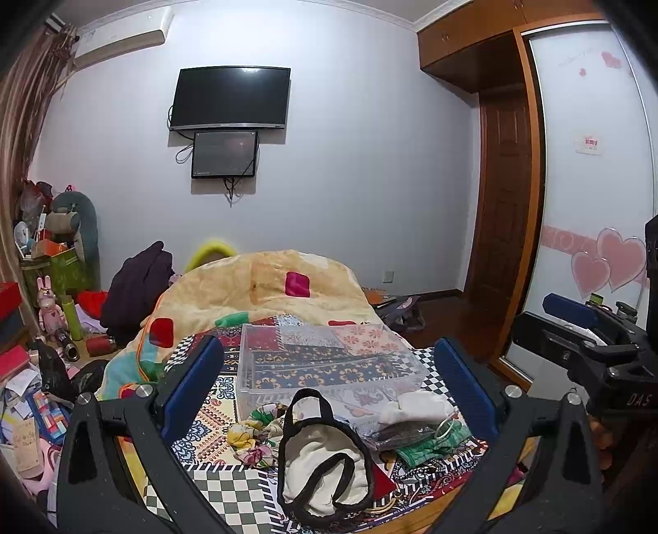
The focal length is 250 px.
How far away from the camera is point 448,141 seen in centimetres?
182.2

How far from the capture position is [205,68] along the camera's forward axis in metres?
1.063

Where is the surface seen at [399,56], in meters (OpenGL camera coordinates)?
(0.571, 1.699, -1.476)

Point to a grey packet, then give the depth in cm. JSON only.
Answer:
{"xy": [401, 436], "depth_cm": 22.7}

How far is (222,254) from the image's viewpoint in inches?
59.43

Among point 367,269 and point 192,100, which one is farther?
point 367,269

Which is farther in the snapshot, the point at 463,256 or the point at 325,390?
the point at 463,256

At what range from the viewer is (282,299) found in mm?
767

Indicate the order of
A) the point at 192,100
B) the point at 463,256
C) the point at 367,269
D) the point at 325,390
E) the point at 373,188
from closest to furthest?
the point at 325,390 < the point at 192,100 < the point at 373,188 < the point at 367,269 < the point at 463,256

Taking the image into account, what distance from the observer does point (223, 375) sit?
0.360m

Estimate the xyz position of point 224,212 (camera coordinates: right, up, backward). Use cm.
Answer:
(-65.7, 33.1, -146.5)

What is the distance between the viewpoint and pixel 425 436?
8.81 inches

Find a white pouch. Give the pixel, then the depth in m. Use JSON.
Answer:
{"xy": [415, 405], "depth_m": 0.236}

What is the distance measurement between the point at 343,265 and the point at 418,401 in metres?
0.797

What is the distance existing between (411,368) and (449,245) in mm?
2057

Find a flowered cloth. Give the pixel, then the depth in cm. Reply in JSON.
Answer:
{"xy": [255, 436], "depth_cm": 23.4}

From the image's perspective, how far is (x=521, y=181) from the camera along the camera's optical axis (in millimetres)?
1504

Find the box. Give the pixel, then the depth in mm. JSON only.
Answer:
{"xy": [329, 362], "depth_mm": 442}

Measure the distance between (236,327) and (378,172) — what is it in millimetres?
1534

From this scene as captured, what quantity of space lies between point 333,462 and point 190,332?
0.571 metres

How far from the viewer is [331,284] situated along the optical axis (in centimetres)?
89.9
